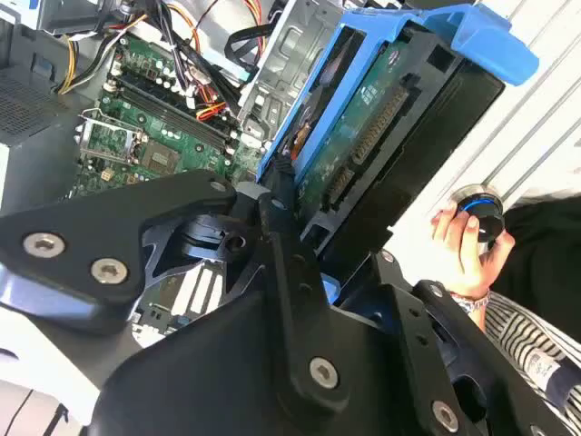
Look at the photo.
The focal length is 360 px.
Estimate, in the real 3D scene, the distance from the point at (209, 351) to the point at (572, 101). -> I get 52.7 centimeters.
Which of these is closer to the viewer: the point at (572, 101) or the point at (312, 113)? -> That would be the point at (312, 113).
Need to know if the point at (188, 357) is further from the camera than the point at (407, 141). -> no
From this vantage point, how far off is the point at (209, 351)? -> Its depth is about 6.4 centimeters.
